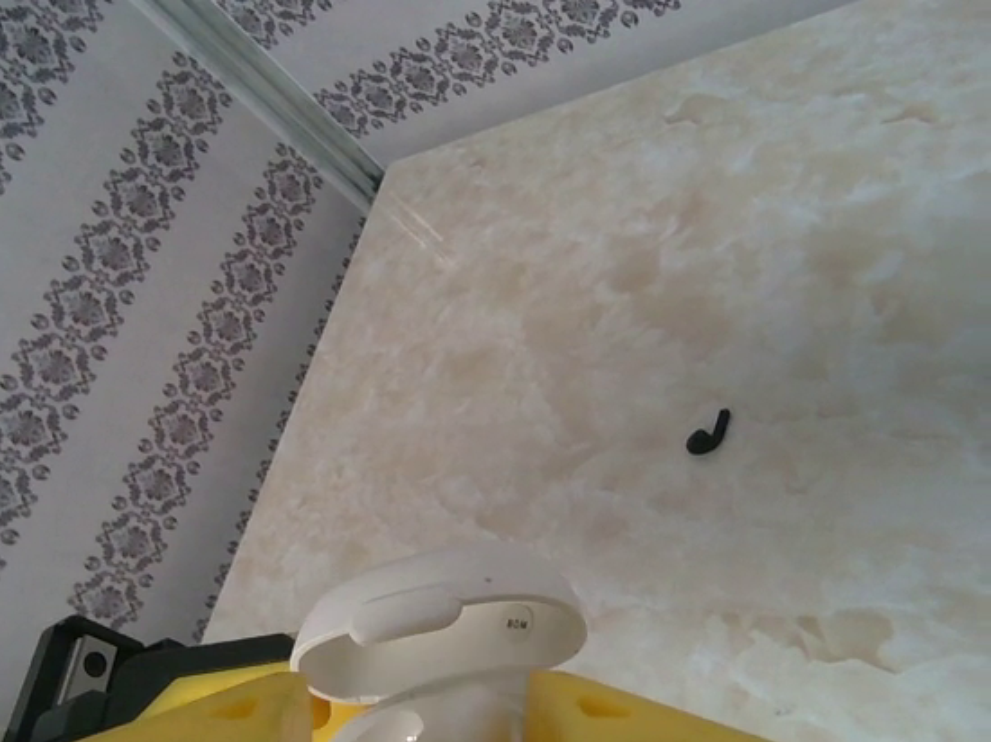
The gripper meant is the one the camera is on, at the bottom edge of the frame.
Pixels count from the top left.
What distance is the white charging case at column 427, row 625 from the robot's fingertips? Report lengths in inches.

About 0.4 inches.

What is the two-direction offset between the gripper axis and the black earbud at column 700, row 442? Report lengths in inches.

6.6 inches to the right; 4.3 inches down.

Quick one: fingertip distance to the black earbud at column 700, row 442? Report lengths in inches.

About 14.2 inches.

